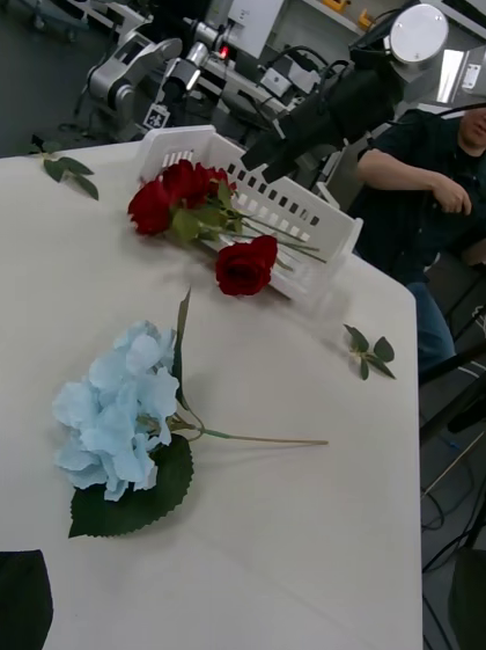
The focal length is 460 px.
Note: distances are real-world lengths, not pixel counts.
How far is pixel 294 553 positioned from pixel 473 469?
1.972 meters

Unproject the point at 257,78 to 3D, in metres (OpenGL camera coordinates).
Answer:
(0.091, 1.550, -2.878)

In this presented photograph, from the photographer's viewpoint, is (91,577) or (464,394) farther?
(464,394)

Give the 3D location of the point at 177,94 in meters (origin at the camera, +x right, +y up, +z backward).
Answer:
(-0.278, 0.983, -1.959)

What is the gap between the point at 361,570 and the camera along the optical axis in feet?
1.322

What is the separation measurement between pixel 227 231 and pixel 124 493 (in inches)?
21.61

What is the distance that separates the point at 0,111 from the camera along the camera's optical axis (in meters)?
2.740

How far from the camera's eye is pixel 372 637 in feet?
1.167

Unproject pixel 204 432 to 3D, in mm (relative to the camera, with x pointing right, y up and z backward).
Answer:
(-38, -106, -445)

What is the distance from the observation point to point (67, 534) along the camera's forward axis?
31.6 cm

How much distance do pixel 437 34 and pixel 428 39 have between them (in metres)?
0.012

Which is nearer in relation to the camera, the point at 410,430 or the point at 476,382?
the point at 410,430

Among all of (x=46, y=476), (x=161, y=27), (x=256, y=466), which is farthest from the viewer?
(x=161, y=27)

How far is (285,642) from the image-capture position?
12.72 inches

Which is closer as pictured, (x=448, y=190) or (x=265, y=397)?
(x=265, y=397)

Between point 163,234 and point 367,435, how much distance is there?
43.4 cm

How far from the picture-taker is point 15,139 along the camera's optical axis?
255.1 cm

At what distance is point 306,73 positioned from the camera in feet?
11.788

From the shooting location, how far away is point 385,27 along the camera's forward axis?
563 millimetres

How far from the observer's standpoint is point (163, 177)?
0.793 m

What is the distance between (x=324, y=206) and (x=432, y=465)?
1473 mm

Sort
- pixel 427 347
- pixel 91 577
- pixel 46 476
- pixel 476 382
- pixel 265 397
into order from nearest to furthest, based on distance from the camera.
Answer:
1. pixel 91 577
2. pixel 46 476
3. pixel 265 397
4. pixel 476 382
5. pixel 427 347

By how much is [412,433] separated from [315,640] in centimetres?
34.7
